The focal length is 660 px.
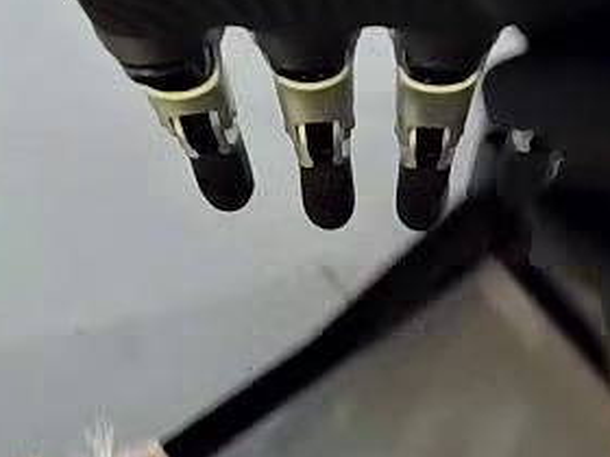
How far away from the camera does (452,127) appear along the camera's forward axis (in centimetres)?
15.2

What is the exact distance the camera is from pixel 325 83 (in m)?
0.158

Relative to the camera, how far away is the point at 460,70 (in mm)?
130

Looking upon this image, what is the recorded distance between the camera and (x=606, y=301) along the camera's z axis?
70 millimetres

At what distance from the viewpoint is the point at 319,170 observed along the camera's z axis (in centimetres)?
19.3

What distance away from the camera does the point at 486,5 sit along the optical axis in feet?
0.228

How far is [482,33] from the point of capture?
0.096m
